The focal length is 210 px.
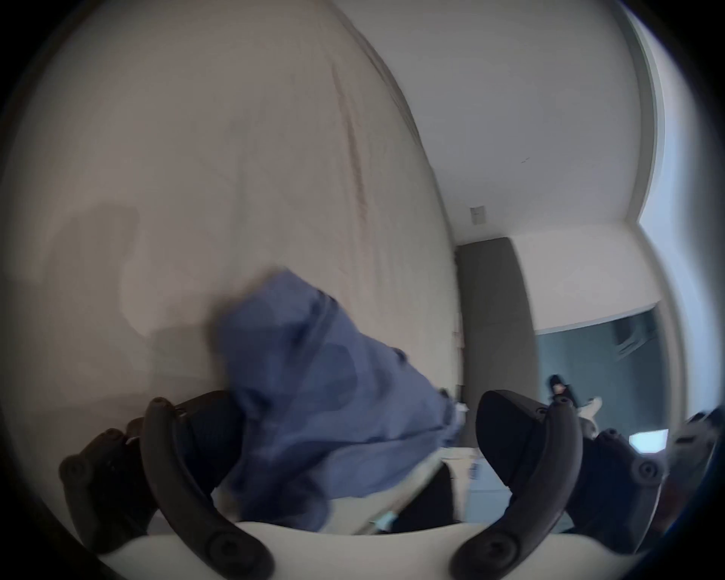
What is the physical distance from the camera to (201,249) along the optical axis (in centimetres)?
8.4

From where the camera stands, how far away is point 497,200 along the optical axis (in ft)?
4.124

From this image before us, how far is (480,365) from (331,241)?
1272mm

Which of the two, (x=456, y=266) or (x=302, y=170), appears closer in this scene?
(x=302, y=170)

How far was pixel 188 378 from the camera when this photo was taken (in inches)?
2.72

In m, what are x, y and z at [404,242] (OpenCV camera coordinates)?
(0.076, -0.088, 0.382)

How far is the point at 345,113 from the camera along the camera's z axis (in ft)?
0.825

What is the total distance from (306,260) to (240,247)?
5.5 cm

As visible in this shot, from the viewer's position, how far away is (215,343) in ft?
0.281

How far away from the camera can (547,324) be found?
1040 millimetres

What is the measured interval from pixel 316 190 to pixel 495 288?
1.484 metres

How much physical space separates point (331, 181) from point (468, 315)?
1.366 m

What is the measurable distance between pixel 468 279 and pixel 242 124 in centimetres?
160.1

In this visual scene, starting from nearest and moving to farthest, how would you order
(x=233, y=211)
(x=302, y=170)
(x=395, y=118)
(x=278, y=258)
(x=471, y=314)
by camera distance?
(x=233, y=211) → (x=278, y=258) → (x=302, y=170) → (x=395, y=118) → (x=471, y=314)

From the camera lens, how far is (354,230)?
22.4 centimetres

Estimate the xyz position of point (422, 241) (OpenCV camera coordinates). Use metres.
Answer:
(0.154, -0.128, 0.532)

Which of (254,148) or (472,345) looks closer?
(254,148)

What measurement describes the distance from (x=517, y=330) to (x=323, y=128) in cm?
140.3

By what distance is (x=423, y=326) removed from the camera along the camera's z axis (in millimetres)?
429

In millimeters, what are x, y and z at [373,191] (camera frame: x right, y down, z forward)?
(15, -145, 289)

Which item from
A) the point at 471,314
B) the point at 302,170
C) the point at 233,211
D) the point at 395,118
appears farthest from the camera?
the point at 471,314

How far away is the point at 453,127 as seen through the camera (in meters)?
0.923

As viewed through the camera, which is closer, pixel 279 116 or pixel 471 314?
pixel 279 116
